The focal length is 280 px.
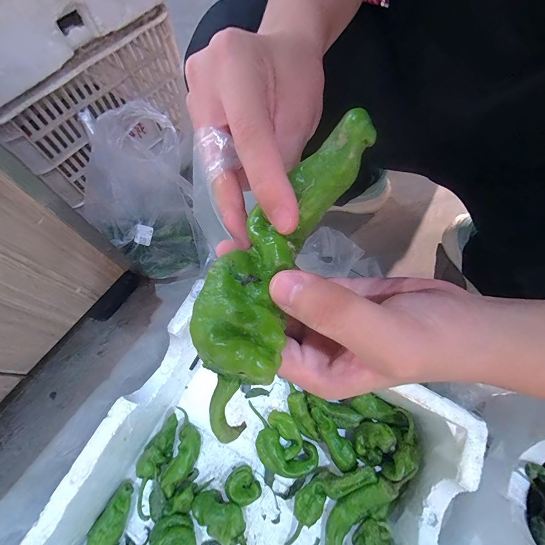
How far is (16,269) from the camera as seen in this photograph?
37.1 cm

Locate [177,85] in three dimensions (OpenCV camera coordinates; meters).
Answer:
(-0.211, -0.417, 0.616)

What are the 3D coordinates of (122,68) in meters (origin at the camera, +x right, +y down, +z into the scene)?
(-0.278, -0.377, 0.511)

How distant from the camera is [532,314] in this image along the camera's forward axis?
0.477 feet

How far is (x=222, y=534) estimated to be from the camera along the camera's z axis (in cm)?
39.1

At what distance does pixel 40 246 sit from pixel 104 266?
0.379 ft

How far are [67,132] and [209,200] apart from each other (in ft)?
0.90

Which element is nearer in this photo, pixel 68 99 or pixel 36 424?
pixel 68 99

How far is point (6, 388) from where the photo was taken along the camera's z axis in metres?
0.45

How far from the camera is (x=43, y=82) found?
0.44m

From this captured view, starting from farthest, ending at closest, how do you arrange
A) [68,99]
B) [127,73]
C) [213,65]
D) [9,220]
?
[127,73] > [68,99] > [9,220] > [213,65]

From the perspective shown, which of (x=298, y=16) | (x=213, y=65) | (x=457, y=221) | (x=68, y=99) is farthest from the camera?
(x=457, y=221)

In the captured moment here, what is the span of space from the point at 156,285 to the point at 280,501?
473 millimetres

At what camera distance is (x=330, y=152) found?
0.12 metres

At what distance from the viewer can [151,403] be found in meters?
0.41

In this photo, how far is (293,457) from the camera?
439 millimetres

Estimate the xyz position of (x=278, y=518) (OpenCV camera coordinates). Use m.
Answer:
(0.009, 0.379, 0.425)

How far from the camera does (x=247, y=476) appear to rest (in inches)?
17.18

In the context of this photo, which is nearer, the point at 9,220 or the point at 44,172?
the point at 9,220

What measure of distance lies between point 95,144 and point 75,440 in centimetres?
53.1

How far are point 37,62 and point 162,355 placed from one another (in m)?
0.53

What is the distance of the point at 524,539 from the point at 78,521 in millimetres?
546

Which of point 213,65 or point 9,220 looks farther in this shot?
point 9,220
